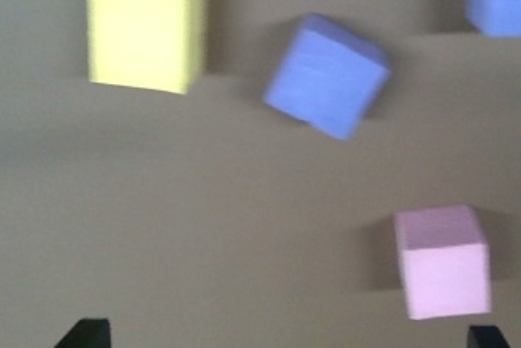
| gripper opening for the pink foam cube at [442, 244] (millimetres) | 67 |
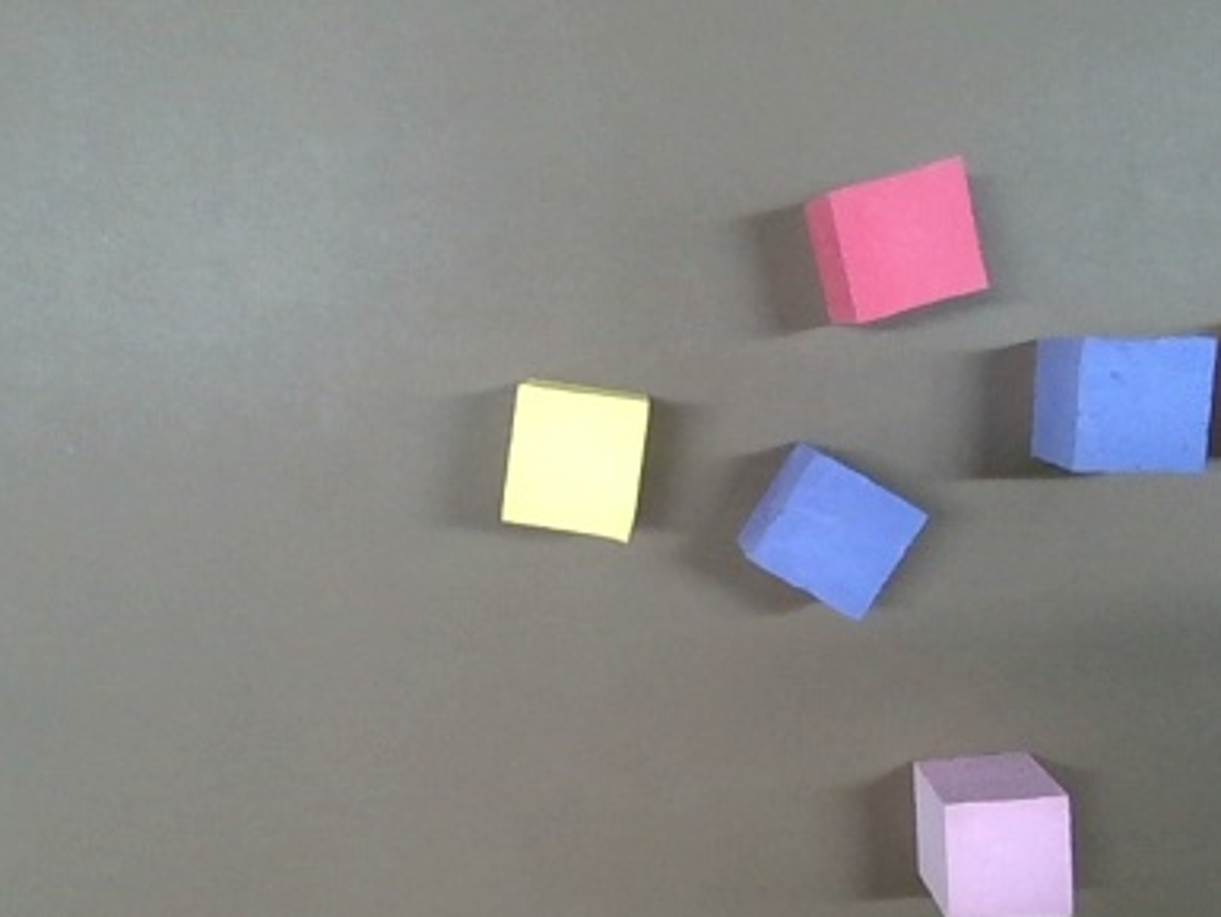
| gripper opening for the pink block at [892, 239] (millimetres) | 70 |
